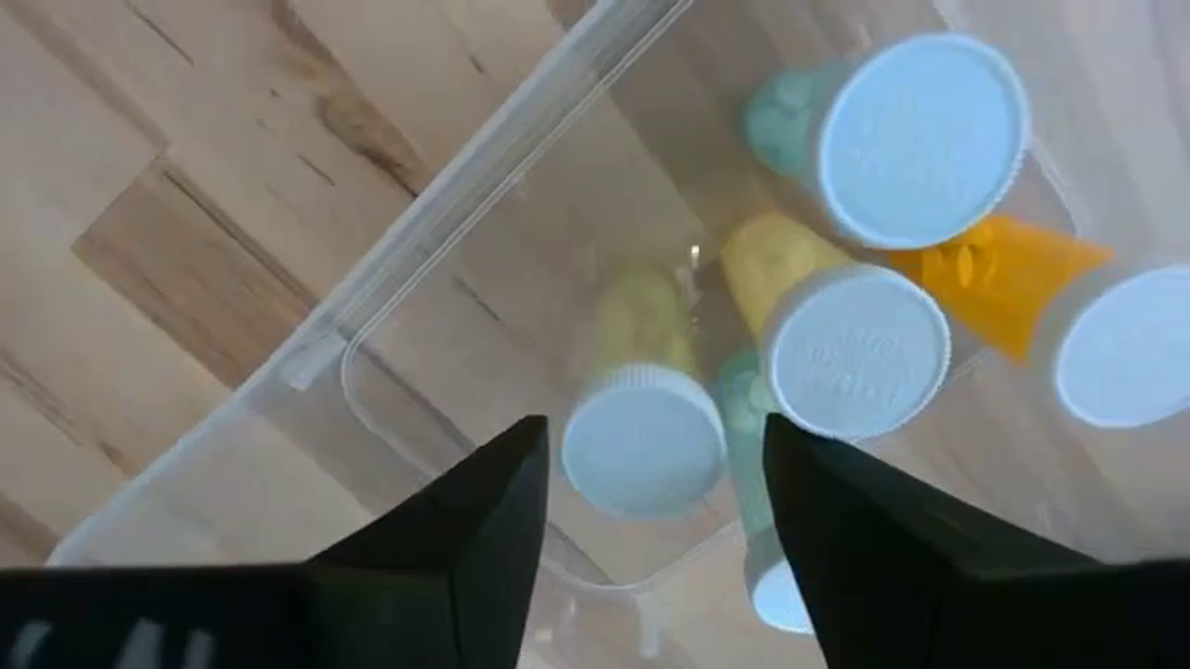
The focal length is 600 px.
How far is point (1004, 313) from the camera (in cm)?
10.4
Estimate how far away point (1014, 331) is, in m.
0.100
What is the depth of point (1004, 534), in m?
0.063
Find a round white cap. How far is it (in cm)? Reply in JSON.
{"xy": [1109, 350], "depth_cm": 8.6}
